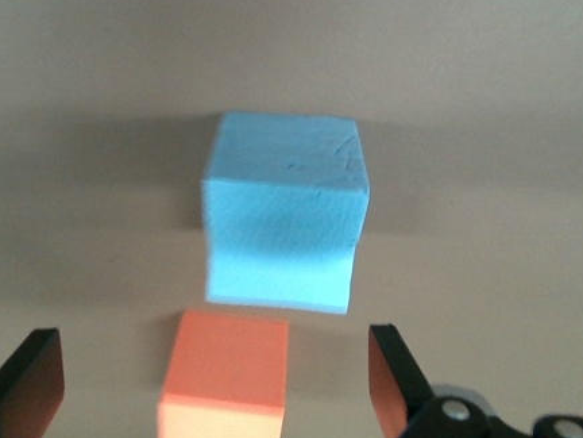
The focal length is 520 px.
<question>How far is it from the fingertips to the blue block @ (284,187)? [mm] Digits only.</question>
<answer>57</answer>
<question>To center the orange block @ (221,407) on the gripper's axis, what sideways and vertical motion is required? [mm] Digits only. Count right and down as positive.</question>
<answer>[-3, 83]</answer>
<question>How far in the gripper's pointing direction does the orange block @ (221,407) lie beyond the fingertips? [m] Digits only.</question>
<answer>0.089</answer>
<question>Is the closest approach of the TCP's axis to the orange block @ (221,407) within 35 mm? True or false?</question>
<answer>false</answer>
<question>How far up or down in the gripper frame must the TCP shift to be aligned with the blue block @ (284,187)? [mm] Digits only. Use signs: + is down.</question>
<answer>-41</answer>
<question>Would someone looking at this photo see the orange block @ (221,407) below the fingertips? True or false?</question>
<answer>true</answer>
